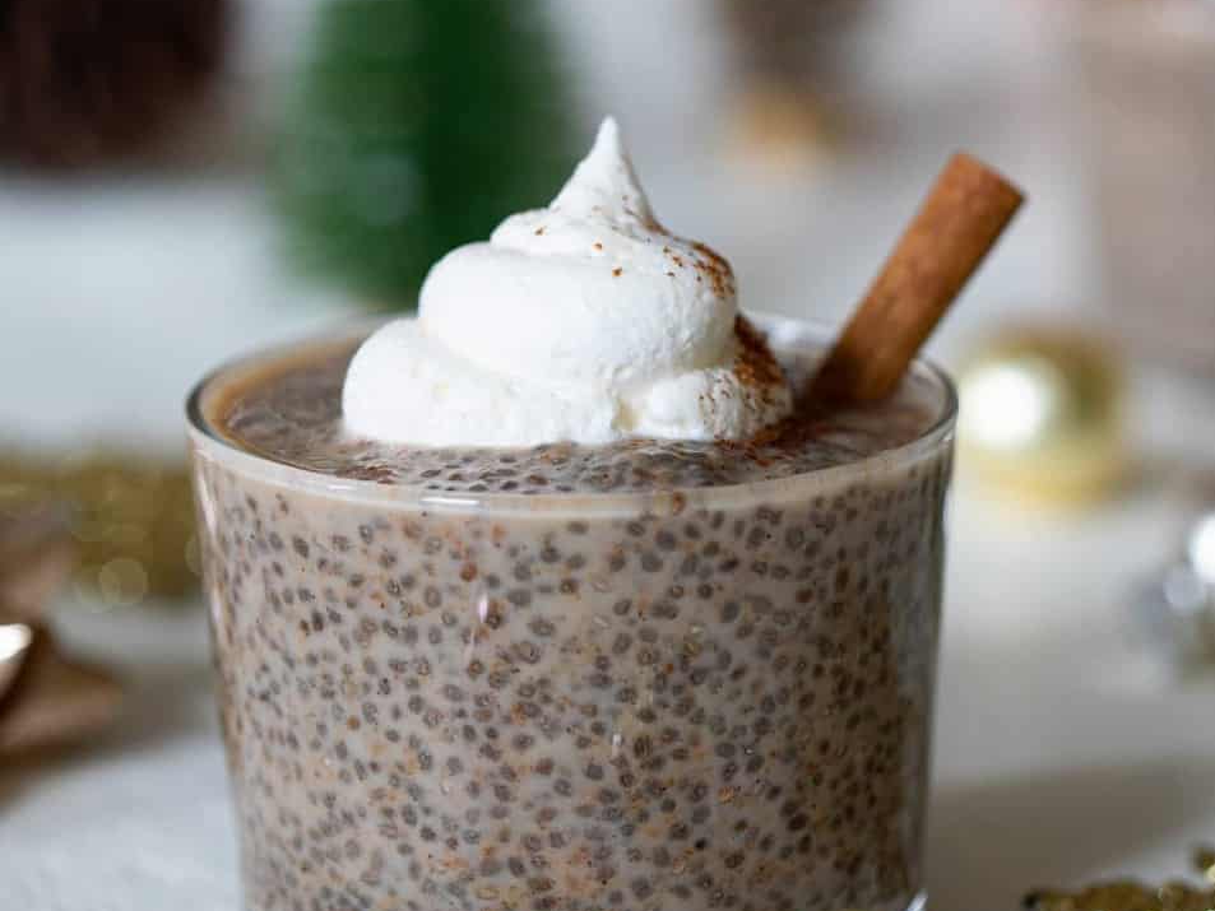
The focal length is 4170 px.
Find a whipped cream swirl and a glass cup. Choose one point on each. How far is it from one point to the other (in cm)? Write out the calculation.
Whipped cream swirl: pixel (571, 333), depth ≈ 44.5 cm
Glass cup: pixel (574, 720), depth ≈ 43.8 cm
Gap in the image plane ≈ 4.0 cm
Depth gap = 44.5 − 43.8 = 0.7 cm
Straight-line distance = √(gap in the image plane² + depth gap²) = √(4.0² + 0.7²) = 4.1 cm
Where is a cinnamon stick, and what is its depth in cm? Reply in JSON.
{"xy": [916, 282], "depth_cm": 48.6}
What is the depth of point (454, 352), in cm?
45.3
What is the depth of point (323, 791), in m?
0.450
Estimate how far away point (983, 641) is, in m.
0.579
